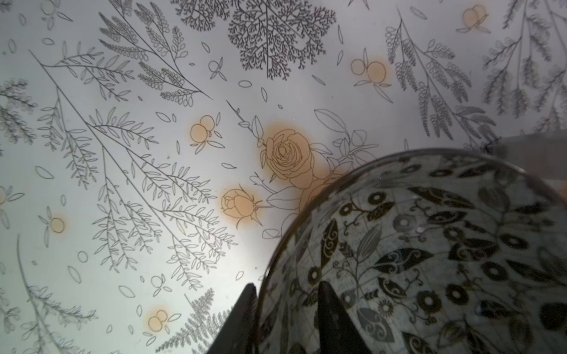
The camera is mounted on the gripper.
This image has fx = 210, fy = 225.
The image puts the point at (267, 231) at a depth of 12.4 cm.
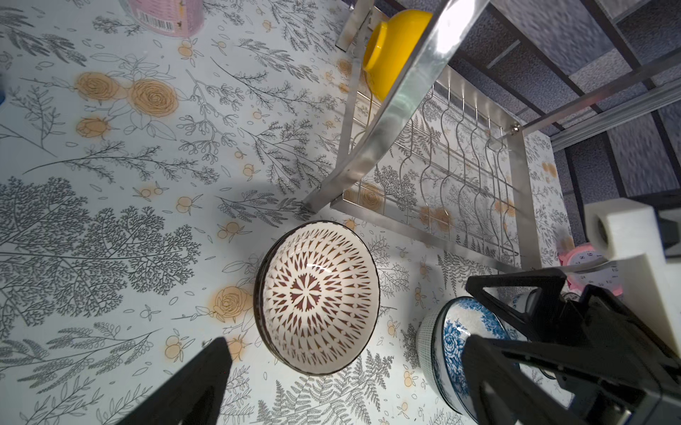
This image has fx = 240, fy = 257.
The image puts the point at (605, 95) at a depth of 37.6 cm.
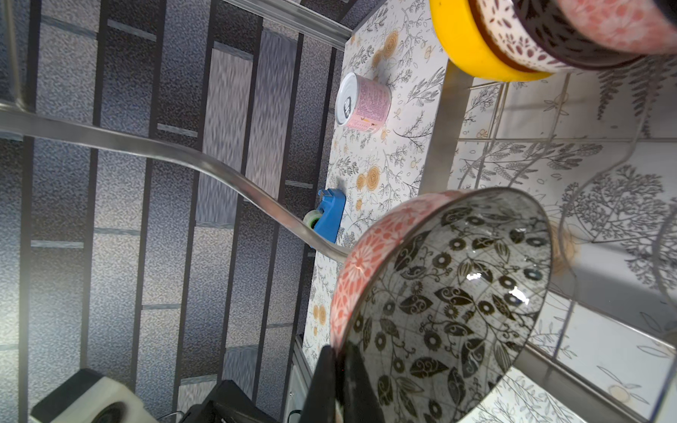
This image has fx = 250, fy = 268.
The image puts the point at (124, 354) at a depth of 53.5 cm.
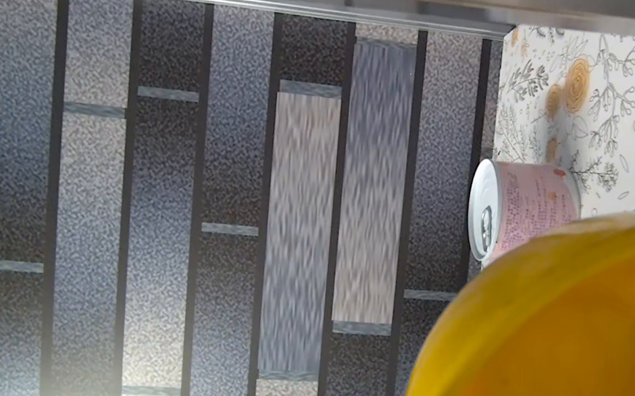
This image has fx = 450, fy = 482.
The image puts the point at (293, 363) at a depth of 62.3 cm.
